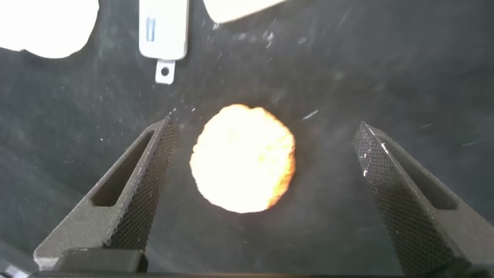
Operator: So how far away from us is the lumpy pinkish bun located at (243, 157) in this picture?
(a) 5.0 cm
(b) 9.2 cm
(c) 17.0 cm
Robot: c
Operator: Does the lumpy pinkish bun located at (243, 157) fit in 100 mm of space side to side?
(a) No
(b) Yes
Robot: b
